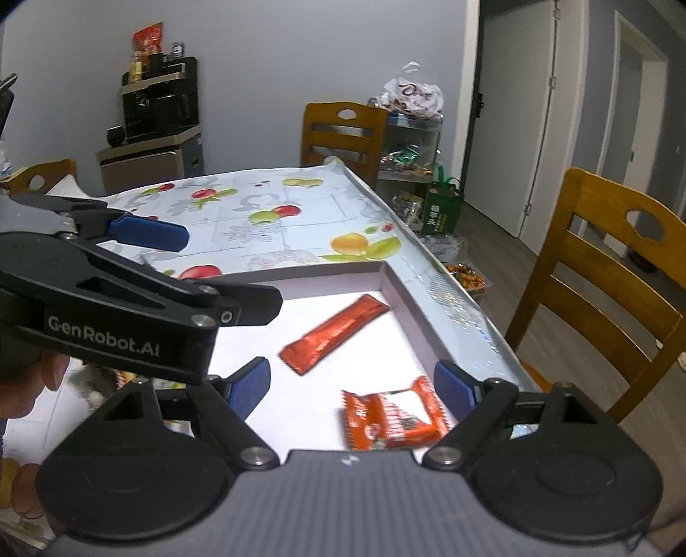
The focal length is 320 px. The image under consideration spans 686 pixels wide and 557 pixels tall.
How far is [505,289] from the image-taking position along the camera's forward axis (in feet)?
5.71

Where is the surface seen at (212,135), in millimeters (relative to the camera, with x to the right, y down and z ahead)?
(-665, -738, 1327)

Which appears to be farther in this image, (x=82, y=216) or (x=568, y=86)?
(x=568, y=86)

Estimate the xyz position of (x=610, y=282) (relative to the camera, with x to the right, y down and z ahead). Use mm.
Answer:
(542, -8, 497)

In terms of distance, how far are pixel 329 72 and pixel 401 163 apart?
56.9cm

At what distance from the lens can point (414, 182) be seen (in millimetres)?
1535

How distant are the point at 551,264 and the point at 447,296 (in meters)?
0.47

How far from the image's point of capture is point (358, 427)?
19.8cm

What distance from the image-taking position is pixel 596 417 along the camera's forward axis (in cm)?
6.1

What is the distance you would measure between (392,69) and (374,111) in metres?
0.33

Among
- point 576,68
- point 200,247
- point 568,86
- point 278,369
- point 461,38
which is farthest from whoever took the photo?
point 568,86

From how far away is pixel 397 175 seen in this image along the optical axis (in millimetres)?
1401

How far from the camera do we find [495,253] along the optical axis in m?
2.10

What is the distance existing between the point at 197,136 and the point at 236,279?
1.31m

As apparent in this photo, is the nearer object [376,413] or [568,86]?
[376,413]

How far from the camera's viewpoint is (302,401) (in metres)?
0.23

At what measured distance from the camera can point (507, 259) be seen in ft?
6.64

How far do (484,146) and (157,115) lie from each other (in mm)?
2481

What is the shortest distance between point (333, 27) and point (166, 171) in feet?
3.25

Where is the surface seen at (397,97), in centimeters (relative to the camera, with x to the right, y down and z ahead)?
(20.8, -81.5, 118.9)

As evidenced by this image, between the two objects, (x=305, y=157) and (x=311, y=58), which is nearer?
(x=311, y=58)

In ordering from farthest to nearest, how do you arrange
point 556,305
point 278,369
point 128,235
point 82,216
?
point 556,305
point 278,369
point 128,235
point 82,216

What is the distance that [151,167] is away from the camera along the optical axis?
1018mm
